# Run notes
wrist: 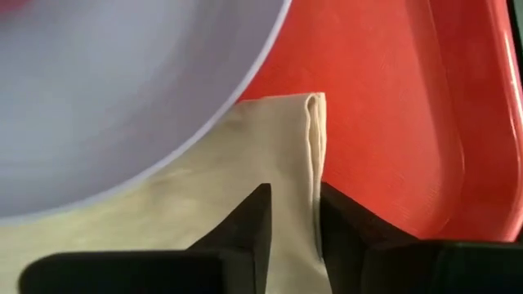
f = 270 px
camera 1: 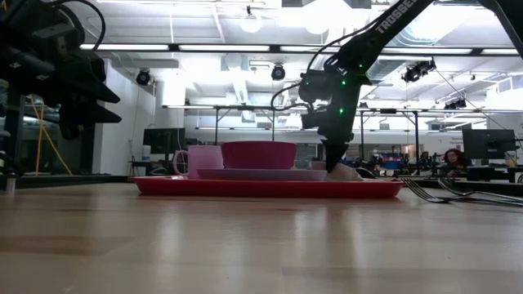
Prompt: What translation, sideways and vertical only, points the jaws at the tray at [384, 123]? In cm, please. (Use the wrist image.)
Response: 5.6 right, then 1.7 up

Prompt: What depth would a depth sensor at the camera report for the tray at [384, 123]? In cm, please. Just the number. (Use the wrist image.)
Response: 14.7

